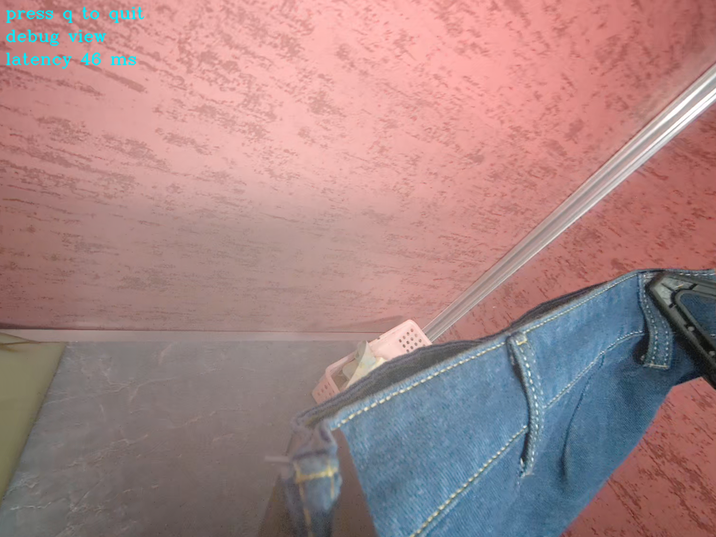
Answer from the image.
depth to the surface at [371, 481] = 0.101 m
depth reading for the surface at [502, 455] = 0.156 m
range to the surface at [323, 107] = 0.363 m
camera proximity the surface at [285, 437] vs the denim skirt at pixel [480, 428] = the denim skirt at pixel [480, 428]
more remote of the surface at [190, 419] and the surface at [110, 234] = the surface at [190, 419]
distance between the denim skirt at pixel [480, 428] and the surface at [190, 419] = 0.474 m
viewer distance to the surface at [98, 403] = 0.408 m
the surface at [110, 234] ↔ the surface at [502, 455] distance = 0.450 m
